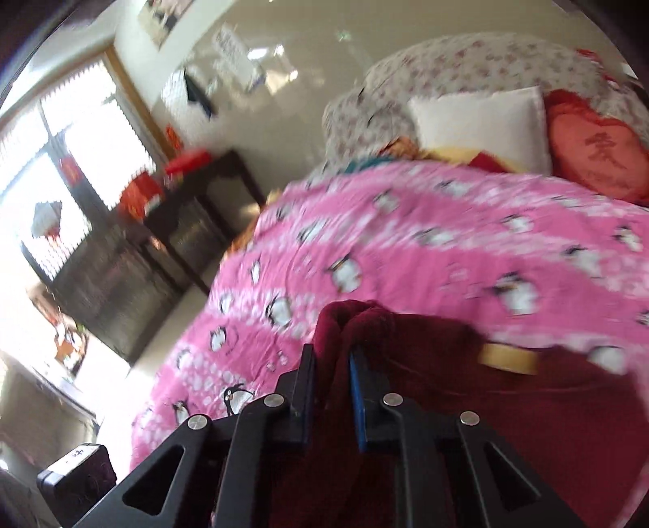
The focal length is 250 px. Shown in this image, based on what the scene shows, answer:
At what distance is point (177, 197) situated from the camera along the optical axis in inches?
53.21

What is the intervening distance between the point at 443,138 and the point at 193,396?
0.80 m

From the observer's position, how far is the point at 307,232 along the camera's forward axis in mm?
371

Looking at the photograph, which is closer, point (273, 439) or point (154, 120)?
point (273, 439)

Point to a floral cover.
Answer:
(467, 61)

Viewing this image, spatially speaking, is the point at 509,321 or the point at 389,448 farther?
the point at 509,321

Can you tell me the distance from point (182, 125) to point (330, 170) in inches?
66.75

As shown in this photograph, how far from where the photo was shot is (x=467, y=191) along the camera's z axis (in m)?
0.32

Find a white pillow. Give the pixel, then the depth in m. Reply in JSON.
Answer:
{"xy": [483, 122], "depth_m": 0.448}

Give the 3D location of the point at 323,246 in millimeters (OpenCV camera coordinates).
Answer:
(-4, -51, 322)

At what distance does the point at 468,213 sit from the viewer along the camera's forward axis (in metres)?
0.29

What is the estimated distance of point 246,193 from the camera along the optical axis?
1.80 meters

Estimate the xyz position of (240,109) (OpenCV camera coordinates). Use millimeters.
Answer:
(-560, -1140, 1244)

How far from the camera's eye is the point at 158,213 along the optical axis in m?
1.25

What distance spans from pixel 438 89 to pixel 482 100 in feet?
0.52

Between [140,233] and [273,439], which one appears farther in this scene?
[140,233]

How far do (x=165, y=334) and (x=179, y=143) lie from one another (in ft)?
5.73

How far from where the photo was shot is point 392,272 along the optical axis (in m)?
0.25

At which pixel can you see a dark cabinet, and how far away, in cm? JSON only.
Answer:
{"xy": [180, 262], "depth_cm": 137.5}

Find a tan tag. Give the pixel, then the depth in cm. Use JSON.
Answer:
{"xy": [507, 358], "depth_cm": 15.4}

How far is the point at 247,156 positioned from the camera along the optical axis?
5.139ft

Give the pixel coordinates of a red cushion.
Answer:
[592,150]
